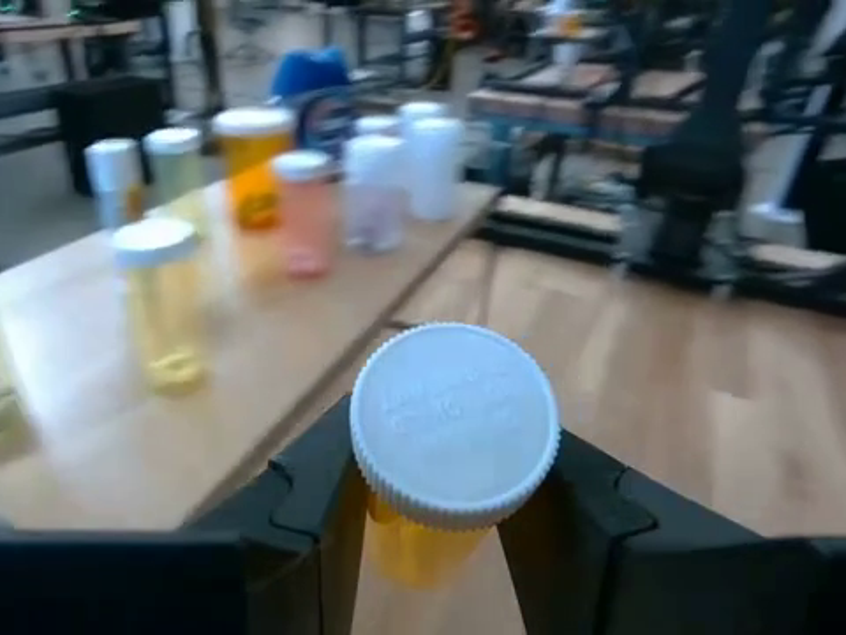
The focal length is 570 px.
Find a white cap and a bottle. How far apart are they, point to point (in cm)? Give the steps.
White cap: pixel (453, 404), depth ≈ 7.6 cm
Bottle: pixel (155, 240), depth ≈ 19.5 cm
Gap in the image plane ≈ 9.6 cm
Depth gap = 19.5 − 7.6 = 11.9 cm
Straight-line distance = √(gap in the image plane² + depth gap²) = √(9.6² + 11.9²) = 15.3 cm
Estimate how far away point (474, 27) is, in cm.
505.6
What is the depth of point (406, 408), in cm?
7.6
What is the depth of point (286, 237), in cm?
30.2
